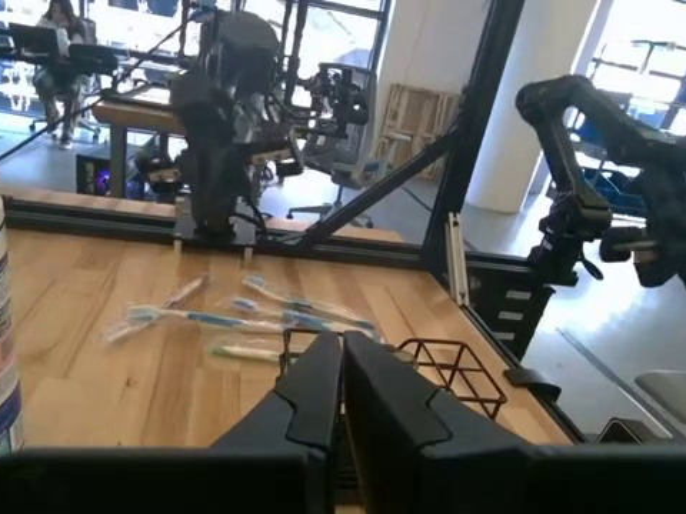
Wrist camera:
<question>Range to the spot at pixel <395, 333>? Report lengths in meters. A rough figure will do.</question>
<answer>0.58 meters from the camera.</answer>
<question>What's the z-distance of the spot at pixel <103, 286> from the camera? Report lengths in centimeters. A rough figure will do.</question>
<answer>It's about 54 centimeters away.</answer>
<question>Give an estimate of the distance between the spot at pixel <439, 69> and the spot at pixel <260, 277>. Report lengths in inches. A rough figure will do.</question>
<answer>It's about 168 inches.</answer>
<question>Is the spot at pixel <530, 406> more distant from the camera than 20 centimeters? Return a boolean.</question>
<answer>True</answer>
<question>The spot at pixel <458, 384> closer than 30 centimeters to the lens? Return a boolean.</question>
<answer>False</answer>
